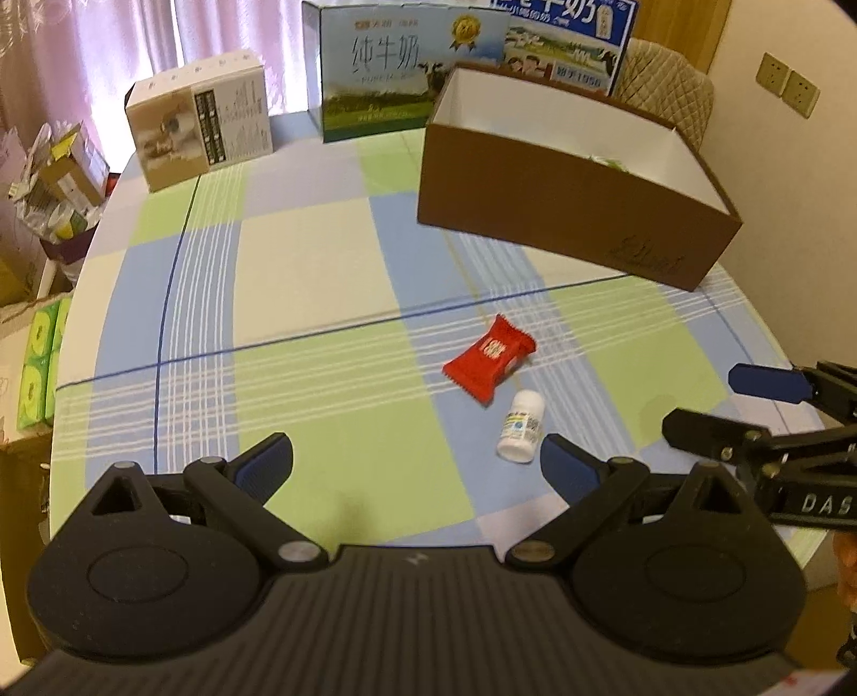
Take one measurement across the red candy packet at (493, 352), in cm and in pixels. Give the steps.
True size ≈ 6.5 cm
Edges: (463, 388), (515, 327)
Size in the image = √((515 - 463)² + (388 - 327)²) = 80 px
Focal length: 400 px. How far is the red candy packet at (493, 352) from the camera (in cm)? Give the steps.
Depth = focal length × true size / size in the image = 400 × 6.5 / 80 = 32.5 cm
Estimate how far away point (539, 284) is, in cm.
37.9
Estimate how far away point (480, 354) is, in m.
0.305
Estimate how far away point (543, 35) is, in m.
0.469
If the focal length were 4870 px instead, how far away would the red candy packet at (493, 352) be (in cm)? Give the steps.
Depth = focal length × true size / size in the image = 4870 × 6.5 / 80 = 395.7 cm
